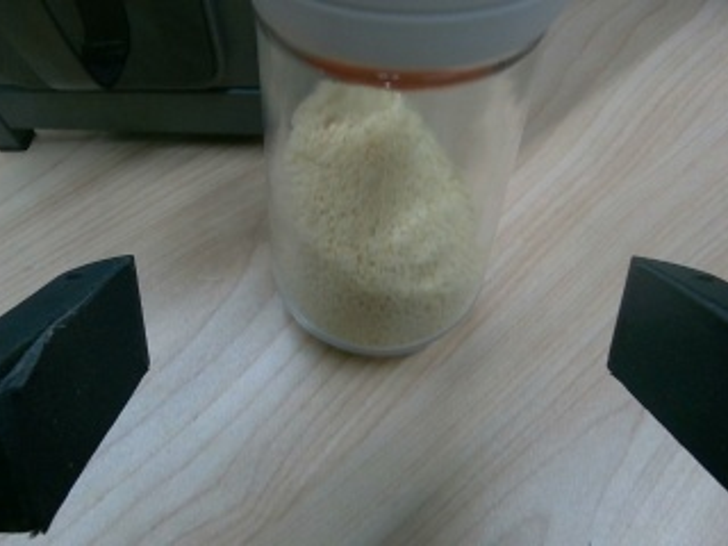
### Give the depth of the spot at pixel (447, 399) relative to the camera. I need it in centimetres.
14.3 centimetres

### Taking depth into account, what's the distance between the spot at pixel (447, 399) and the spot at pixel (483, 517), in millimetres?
31 millimetres

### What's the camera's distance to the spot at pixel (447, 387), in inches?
5.7 inches

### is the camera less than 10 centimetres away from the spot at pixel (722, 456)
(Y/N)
Y

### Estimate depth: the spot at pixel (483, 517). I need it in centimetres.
12.7 centimetres

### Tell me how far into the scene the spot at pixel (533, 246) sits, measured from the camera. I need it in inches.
6.9 inches

